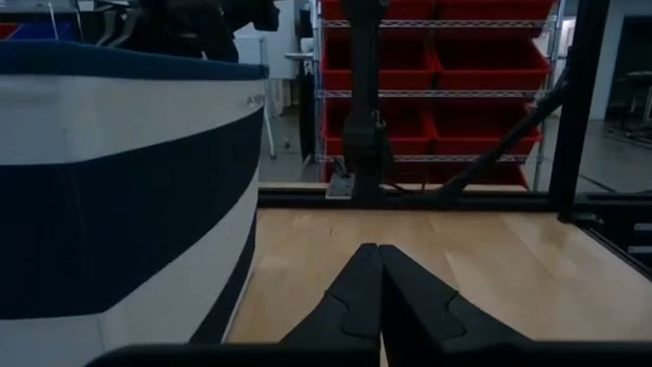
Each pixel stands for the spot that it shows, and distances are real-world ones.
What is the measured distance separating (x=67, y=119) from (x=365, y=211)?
0.621 metres

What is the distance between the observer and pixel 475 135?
6.735ft

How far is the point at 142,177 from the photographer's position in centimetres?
17.4

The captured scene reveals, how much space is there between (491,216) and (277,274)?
1.358 feet

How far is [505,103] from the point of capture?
2035 millimetres

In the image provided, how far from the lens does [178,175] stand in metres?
0.203

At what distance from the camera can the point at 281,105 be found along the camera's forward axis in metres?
4.828

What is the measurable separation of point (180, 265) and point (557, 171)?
0.684 metres

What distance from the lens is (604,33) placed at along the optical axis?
0.598 meters

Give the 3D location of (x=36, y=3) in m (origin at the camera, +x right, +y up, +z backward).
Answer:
(-2.595, 1.620, -3.688)

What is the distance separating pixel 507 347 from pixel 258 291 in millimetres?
454

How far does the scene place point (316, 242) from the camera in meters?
0.601

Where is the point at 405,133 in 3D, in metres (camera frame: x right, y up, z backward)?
(0.437, 0.270, -2.125)

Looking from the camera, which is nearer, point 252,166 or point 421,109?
point 252,166

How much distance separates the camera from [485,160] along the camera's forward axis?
70.8 centimetres

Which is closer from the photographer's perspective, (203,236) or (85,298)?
(85,298)

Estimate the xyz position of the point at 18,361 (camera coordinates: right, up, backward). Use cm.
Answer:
(-12.9, -7.5, -16.8)

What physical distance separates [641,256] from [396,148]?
1416 mm

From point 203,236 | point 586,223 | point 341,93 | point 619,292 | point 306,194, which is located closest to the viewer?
point 203,236

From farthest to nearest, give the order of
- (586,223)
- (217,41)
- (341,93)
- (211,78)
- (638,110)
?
(638,110), (341,93), (586,223), (217,41), (211,78)

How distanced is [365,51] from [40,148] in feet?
1.930

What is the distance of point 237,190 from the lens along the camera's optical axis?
11.95 inches

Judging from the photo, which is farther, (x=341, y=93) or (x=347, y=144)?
(x=341, y=93)
